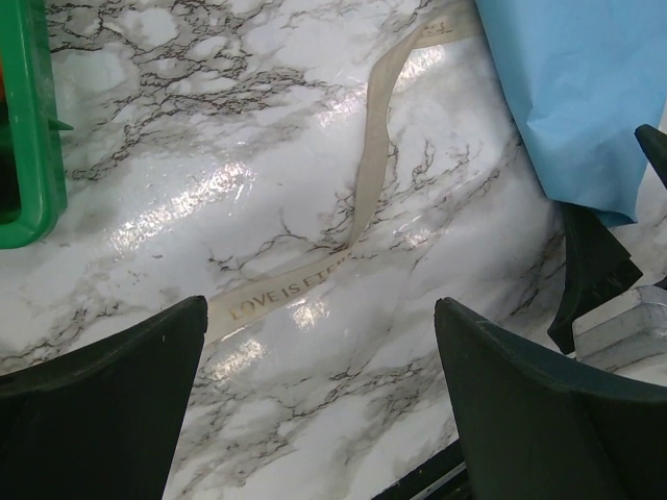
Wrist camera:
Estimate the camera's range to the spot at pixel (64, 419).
The depth is 0.07 meters.

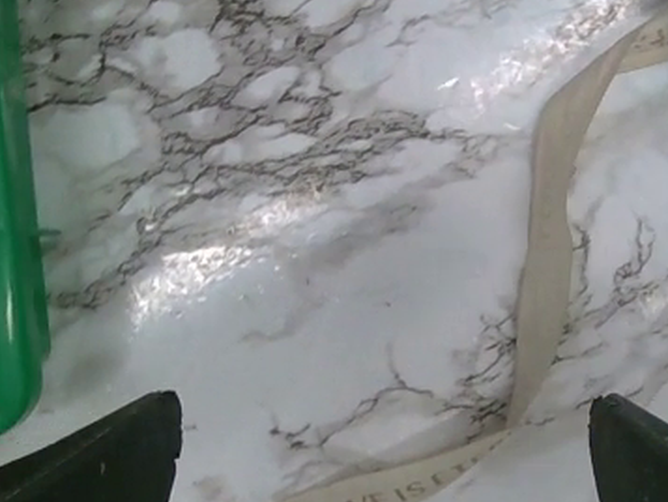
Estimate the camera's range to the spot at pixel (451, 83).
The depth is 0.29 meters.

